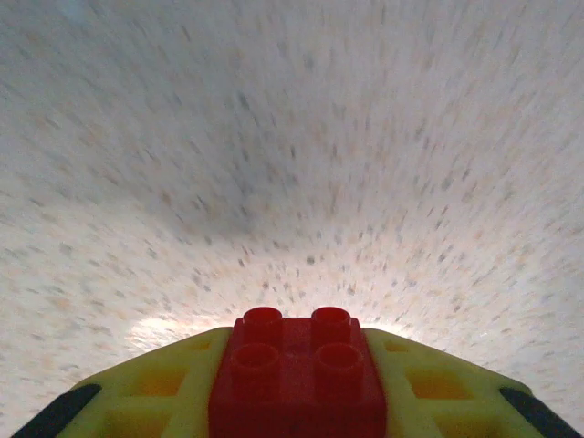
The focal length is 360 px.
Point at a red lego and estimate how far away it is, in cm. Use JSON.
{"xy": [297, 383], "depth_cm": 6.6}
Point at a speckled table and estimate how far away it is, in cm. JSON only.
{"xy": [292, 138], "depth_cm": 15.1}
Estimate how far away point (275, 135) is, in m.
0.15
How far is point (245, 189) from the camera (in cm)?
15.2
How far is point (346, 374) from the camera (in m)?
0.06
